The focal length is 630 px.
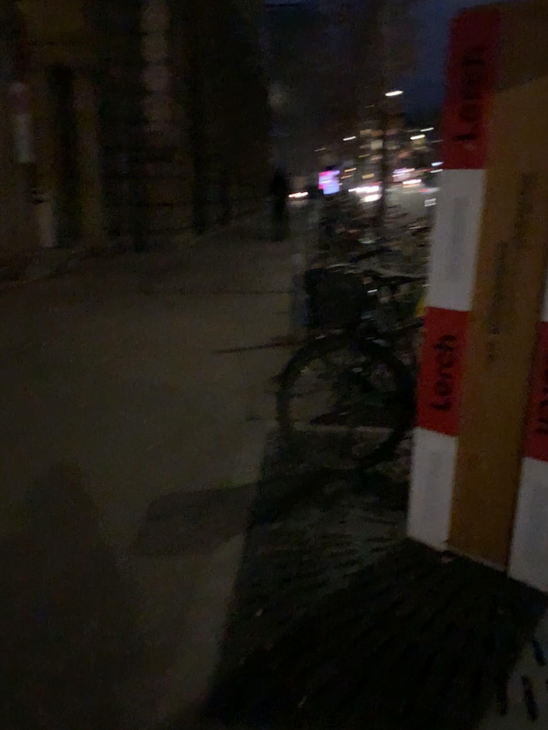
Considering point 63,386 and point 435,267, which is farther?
point 63,386

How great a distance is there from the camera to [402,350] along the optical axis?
3264mm

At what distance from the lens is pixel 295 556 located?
99.8 inches

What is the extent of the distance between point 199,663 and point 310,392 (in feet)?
8.07

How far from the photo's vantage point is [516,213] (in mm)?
2174

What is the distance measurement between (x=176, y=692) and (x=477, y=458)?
1350 mm

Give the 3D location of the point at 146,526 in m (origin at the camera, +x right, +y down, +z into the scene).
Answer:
(-0.54, 0.68, 2.66)

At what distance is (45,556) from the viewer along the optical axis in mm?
2438

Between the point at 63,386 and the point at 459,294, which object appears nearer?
the point at 459,294

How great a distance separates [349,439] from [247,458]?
22.0 inches

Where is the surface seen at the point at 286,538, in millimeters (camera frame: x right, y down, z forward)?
(52, 723, 2647)

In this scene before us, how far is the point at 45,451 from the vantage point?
3.31 meters

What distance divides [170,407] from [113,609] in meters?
1.91

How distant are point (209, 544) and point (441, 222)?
155 centimetres

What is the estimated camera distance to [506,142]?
2.12 metres

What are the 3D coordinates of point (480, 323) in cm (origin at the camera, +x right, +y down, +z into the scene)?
(76, -15, 233)

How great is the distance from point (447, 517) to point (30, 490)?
1.85 meters

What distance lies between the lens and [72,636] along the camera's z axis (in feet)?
6.66

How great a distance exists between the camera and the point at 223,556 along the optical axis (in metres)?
2.51

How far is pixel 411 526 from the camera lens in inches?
108
